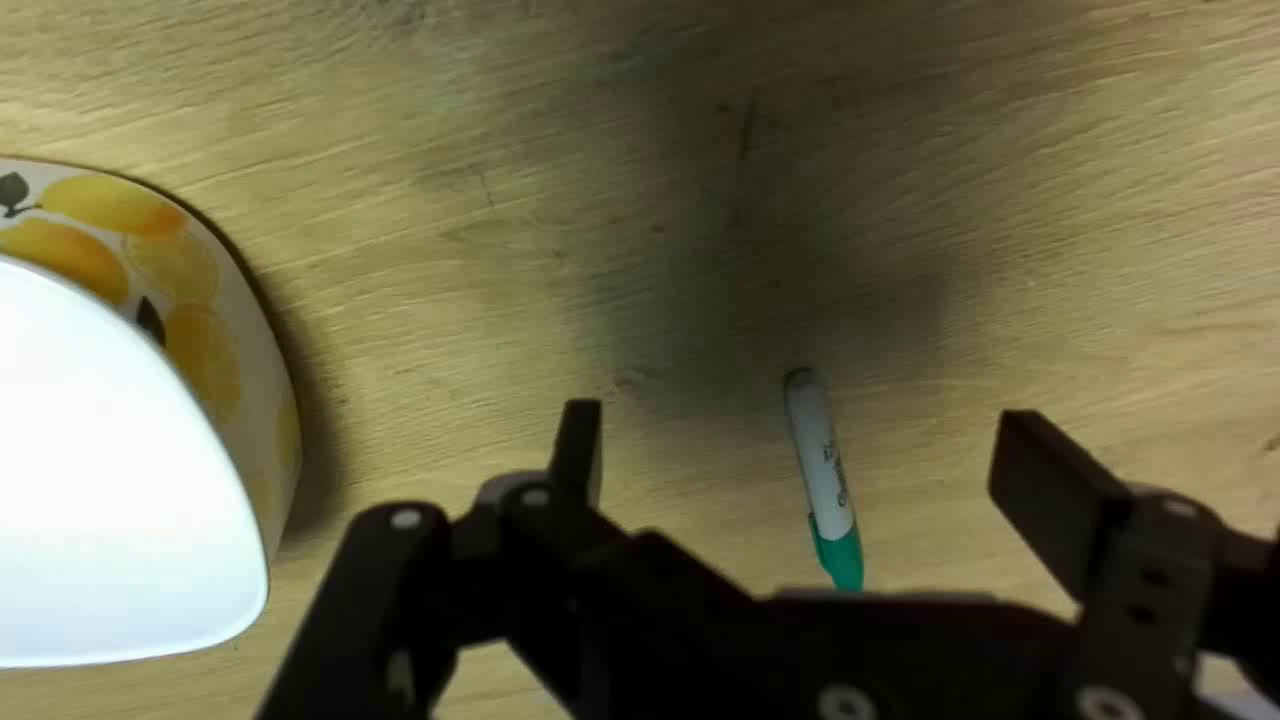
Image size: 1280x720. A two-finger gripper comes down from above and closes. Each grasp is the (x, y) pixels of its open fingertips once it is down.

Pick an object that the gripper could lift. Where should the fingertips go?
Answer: [[776, 481], [864, 460]]

